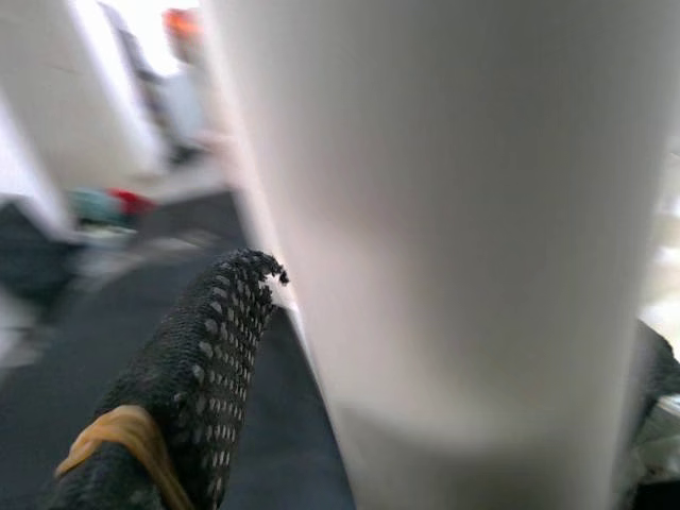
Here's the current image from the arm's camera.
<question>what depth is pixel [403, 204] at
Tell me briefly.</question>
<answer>Roughly 0.066m.</answer>
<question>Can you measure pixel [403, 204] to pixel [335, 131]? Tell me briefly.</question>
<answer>About 0.015m apart.</answer>
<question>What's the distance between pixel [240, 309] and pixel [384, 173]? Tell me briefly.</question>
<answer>0.034m</answer>
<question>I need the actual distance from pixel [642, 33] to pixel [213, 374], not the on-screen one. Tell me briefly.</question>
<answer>They're about 0.072m apart.</answer>
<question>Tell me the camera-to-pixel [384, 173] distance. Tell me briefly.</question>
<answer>Approximately 0.065m.</answer>
